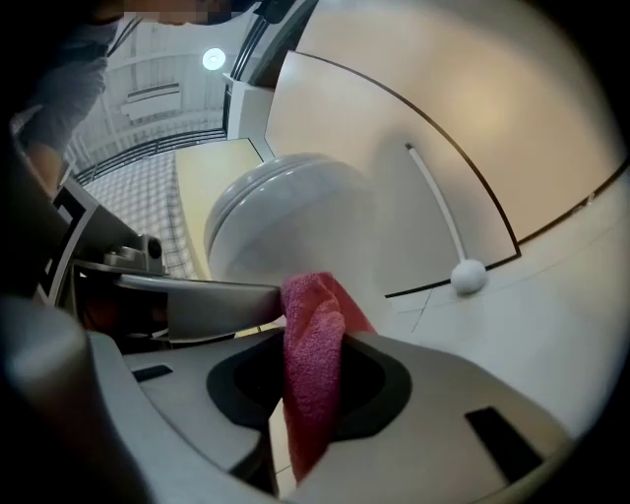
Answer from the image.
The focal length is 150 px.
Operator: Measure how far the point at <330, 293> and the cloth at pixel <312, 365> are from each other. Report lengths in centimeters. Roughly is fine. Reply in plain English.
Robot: roughly 5 cm
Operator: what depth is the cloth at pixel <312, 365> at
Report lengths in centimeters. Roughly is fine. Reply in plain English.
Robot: The camera is 7 cm from the cloth at pixel <312, 365>.
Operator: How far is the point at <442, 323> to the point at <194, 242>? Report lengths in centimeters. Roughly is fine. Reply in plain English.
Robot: It comes to 107 cm.
